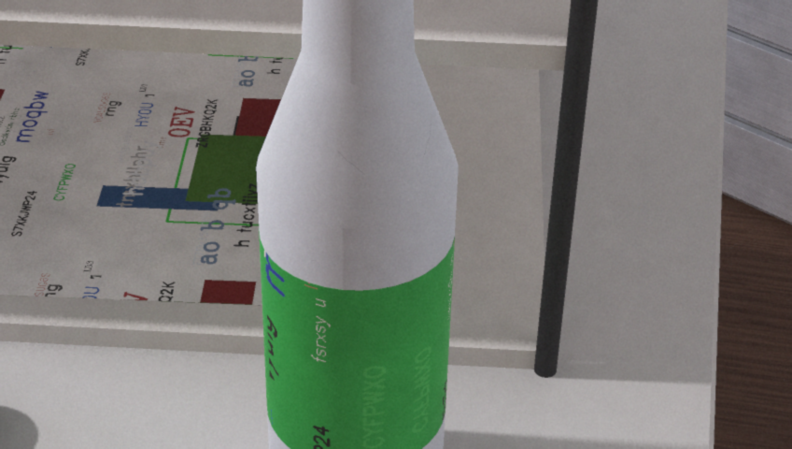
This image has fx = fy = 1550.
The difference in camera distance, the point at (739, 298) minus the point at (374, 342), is 140.2 centimetres.
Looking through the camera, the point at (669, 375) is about 59.4 centimetres away.
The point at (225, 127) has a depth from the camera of 70.3 centimetres.
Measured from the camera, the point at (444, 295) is 47.5 centimetres away.
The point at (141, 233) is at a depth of 64.1 centimetres.
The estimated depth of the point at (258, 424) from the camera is 56.9 centimetres.
